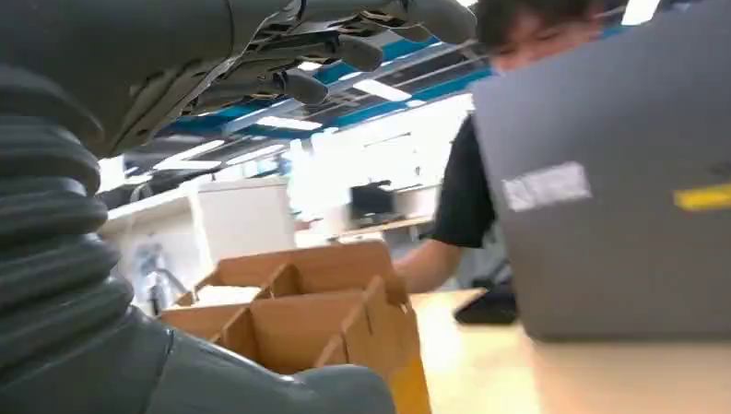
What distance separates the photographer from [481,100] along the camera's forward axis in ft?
1.267

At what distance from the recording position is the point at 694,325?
1.055 ft

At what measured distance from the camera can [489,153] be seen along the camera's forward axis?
388mm

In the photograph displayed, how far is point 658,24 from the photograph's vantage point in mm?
304

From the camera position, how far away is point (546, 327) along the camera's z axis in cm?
38.5

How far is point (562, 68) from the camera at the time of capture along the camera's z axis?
343 mm

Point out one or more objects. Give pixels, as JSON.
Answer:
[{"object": "box", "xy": [298, 321]}]
